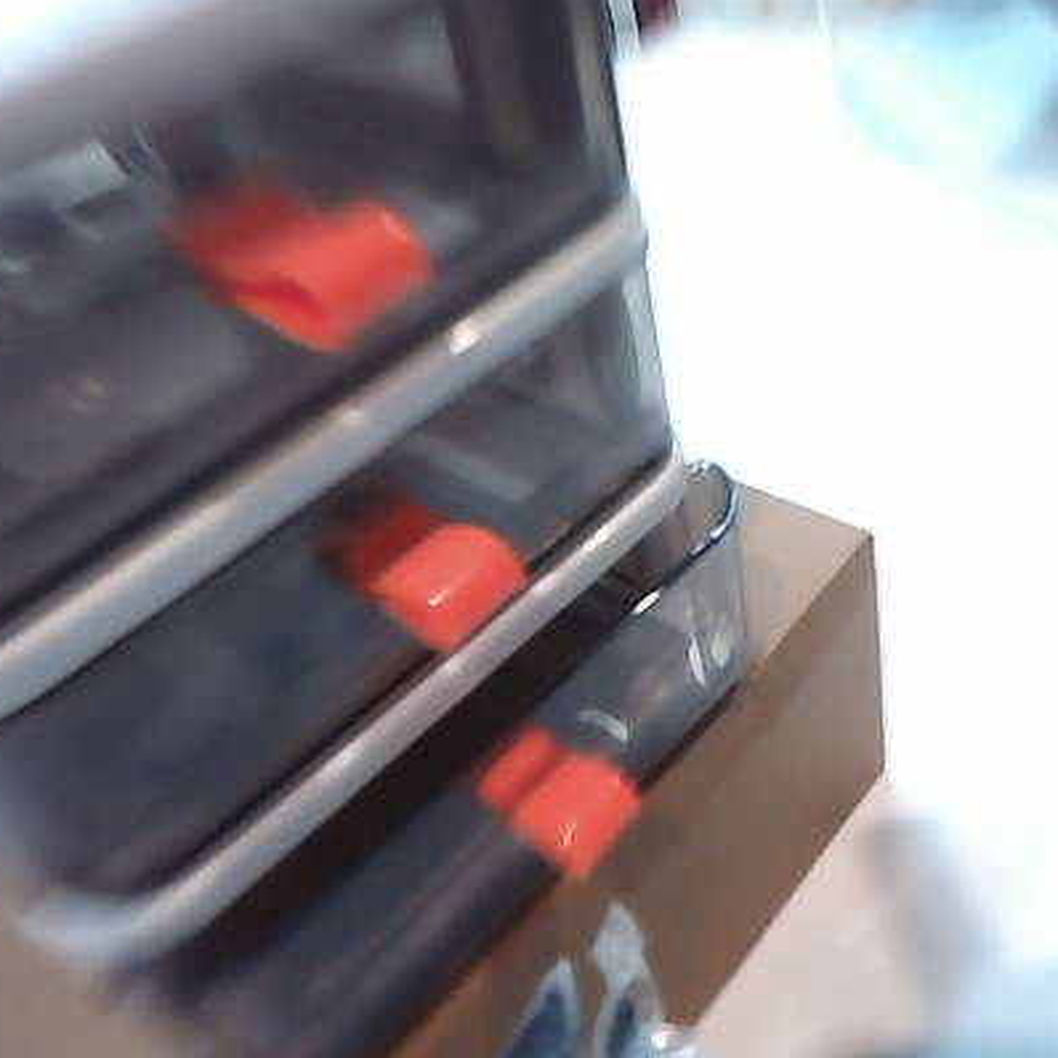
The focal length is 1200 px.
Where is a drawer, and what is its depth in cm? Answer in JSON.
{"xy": [315, 974], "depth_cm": 19.1}
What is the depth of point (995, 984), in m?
0.294
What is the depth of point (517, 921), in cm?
22.3
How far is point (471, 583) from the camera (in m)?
0.172
